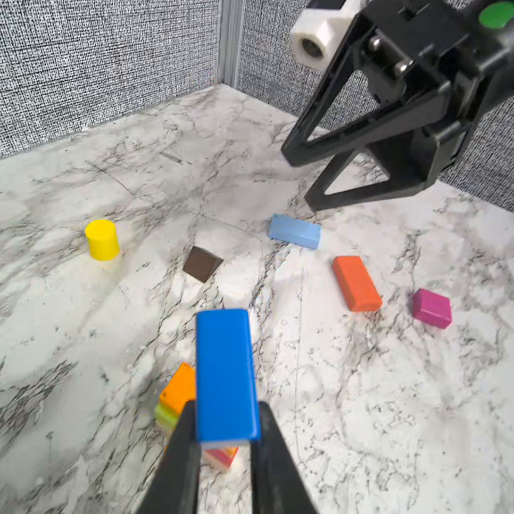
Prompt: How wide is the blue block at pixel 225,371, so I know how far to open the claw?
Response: Roughly 0.015 metres.

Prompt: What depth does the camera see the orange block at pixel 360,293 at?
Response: Roughly 0.324 metres.

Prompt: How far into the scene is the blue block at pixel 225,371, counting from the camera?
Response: Roughly 0.080 metres.

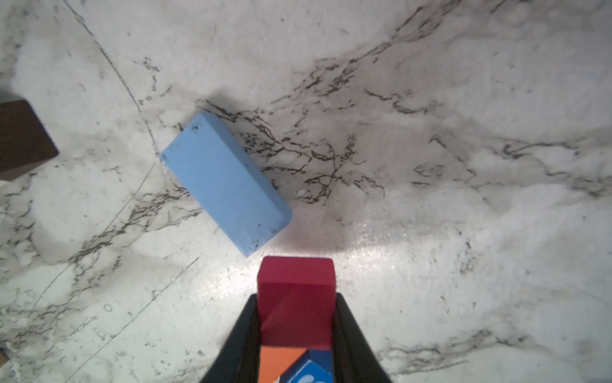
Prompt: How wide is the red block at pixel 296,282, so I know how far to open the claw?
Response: Roughly 0.029 metres.

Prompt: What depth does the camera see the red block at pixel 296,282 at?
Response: Roughly 0.078 metres.

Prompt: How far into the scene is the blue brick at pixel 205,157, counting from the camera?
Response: Roughly 0.094 metres.

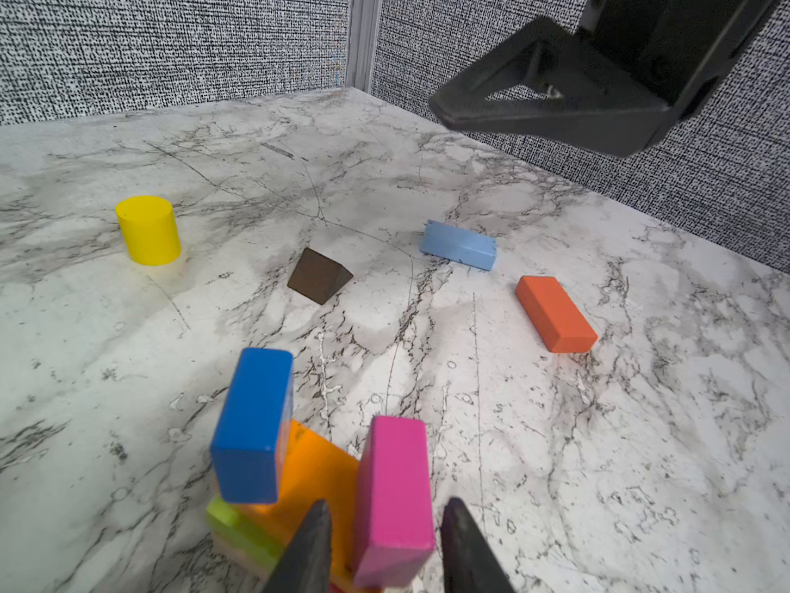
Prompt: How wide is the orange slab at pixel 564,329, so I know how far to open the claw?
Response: Roughly 0.033 metres.

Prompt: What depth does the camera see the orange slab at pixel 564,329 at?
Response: Roughly 0.237 metres.

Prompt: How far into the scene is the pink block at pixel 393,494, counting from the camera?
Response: Roughly 0.084 metres.

